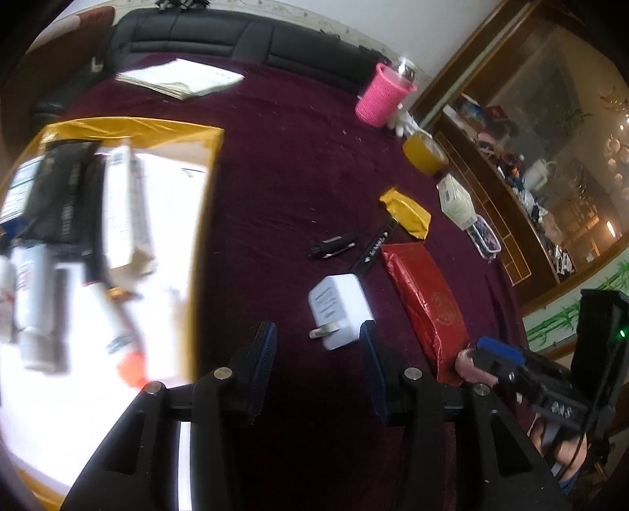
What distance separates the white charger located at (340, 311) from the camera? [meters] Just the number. 0.163
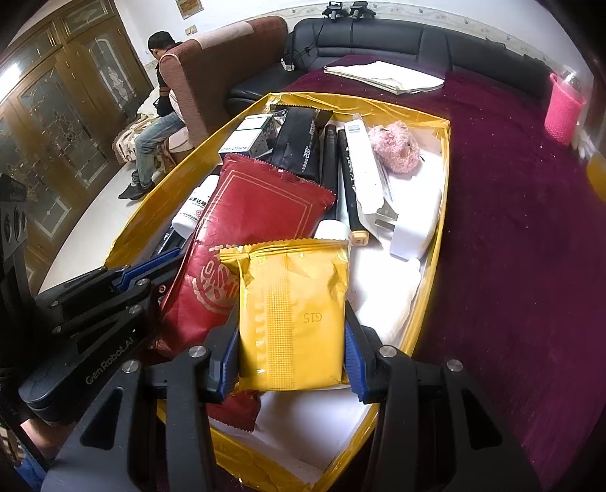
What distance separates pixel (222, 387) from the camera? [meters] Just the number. 0.067
